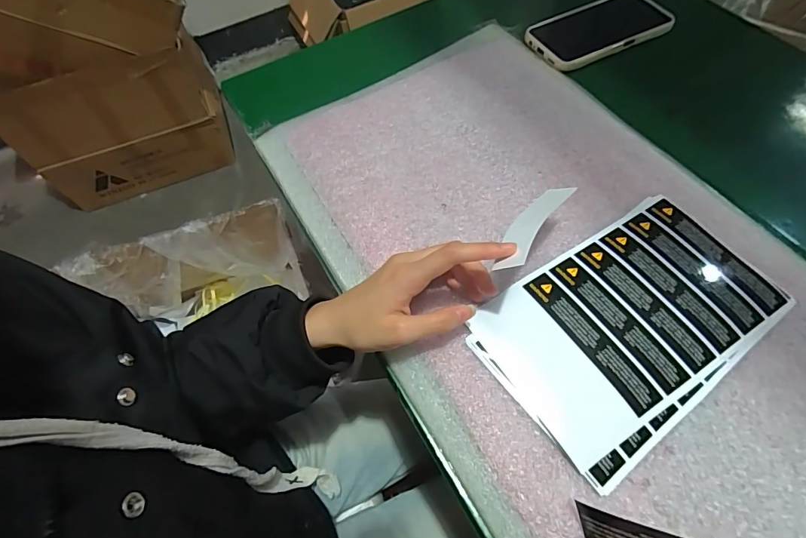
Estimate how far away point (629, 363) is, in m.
0.33
